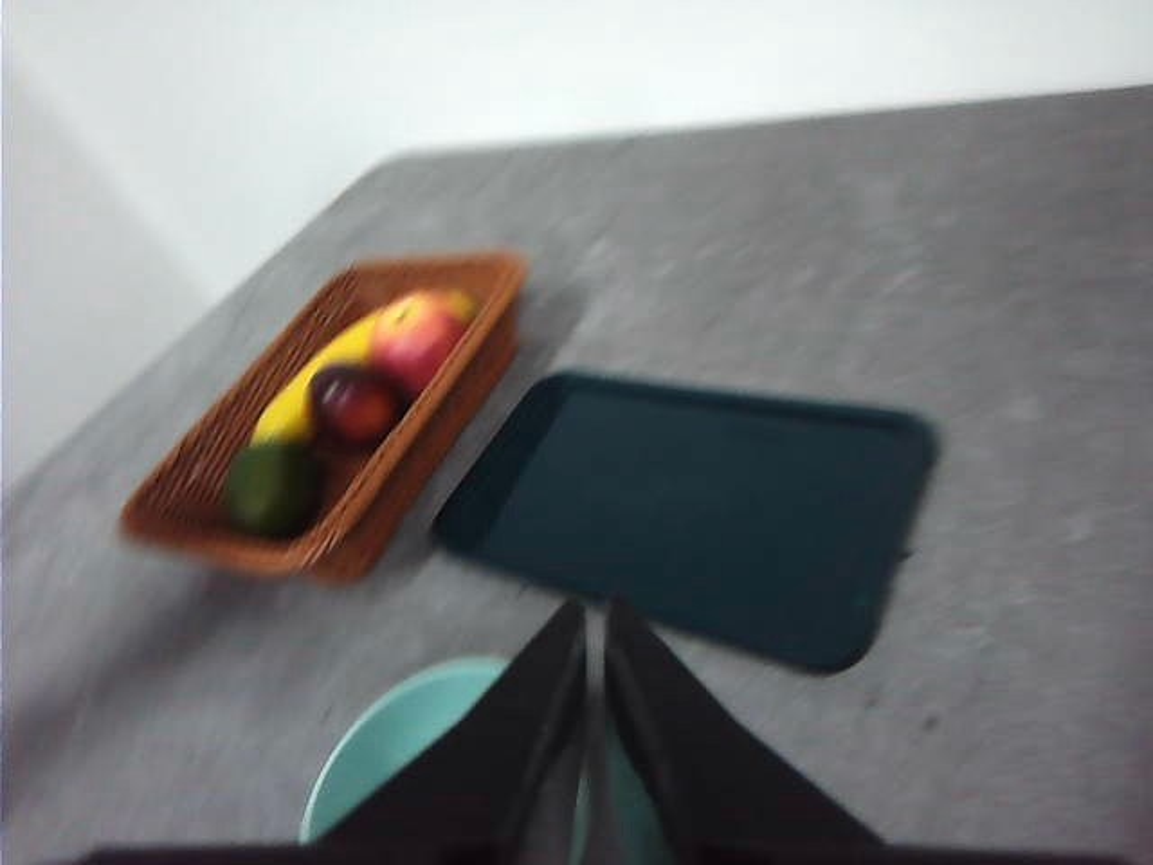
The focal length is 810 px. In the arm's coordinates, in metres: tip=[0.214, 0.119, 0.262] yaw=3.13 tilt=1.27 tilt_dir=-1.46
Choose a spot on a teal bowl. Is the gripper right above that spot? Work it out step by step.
Teal bowl: pixel (377, 745)
Spot straight below the gripper: below the picture
Error right in the picture ≈ -0.172 m
Error up in the picture ≈ 0.111 m
Picture right, in the arm's axes = (cos(yaw), sin(yaw)) = (cos(3.13), sin(3.13)) = (-1.000, 0.012)
Picture up, in the arm's axes = (-sin(yaw), cos(yaw)) = (-0.012, -1.000)
Move = error right × picture right + error up × picture up = -0.172 × (-1.000, 0.012) + 0.111 × (-0.012, -1.000) = (0.171, -0.113) m
New position = tip + move = (0.214, 0.119) + (0.171, -0.113) = (0.385, 0.006) m
Distance to move = √(0.171² + (-0.113)²) = 0.205 m
Lined up (within 0.02 m)? 0.205 ≥ 0.02, so no
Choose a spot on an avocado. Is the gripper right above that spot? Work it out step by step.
Avocado: pixel (272, 483)
Spot straight below the gripper: below the picture
Error right in the picture ≈ -0.277 m
Error up in the picture ≈ 0.295 m
Picture right, in the arm's axes = (cos(yaw), sin(yaw)) = (cos(3.13), sin(3.13)) = (-1.000, 0.012)
Picture up, in the arm's axes = (-sin(yaw), cos(yaw)) = (-0.012, -1.000)
Move = error right × picture right + error up × picture up = -0.277 × (-1.000, 0.012) + 0.295 × (-0.012, -1.000) = (0.273, -0.298) m
New position = tip + move = (0.214, 0.119) + (0.273, -0.298) = (0.487, -0.179) m
Distance to move = √(0.273² + (-0.298)²) = 0.404 m
Lined up (within 0.02 m)? 0.404 ≥ 0.02, so no
